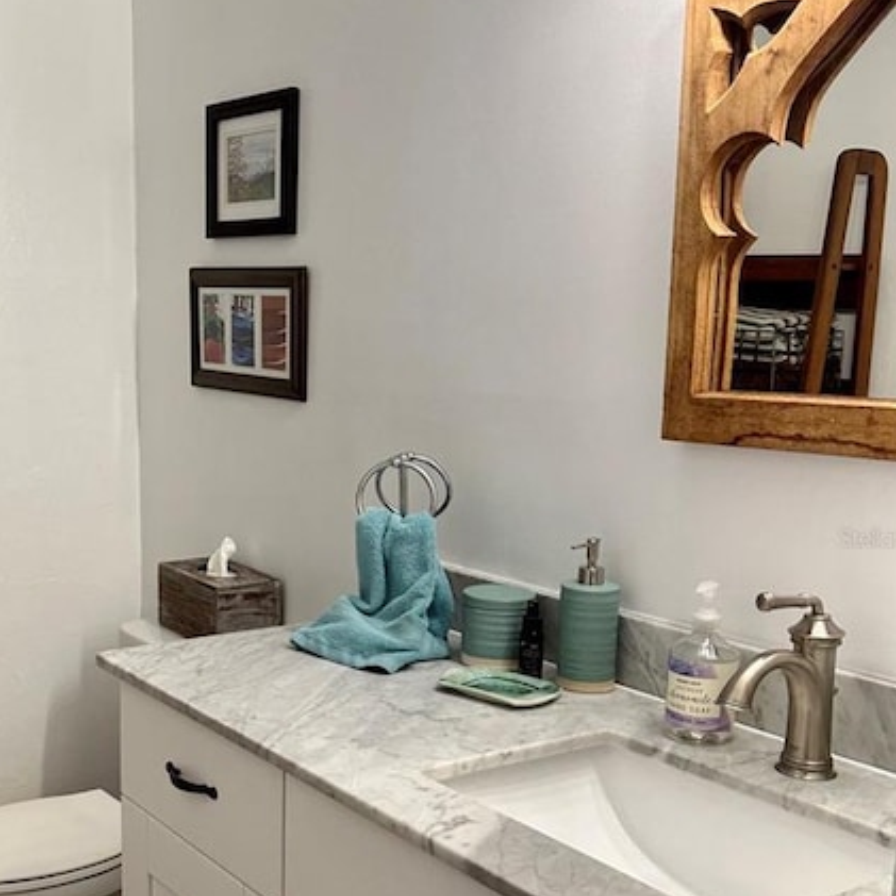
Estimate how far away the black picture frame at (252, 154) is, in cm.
258.0
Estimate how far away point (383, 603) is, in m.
2.039
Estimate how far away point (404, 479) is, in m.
2.221
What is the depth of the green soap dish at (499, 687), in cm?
185.3
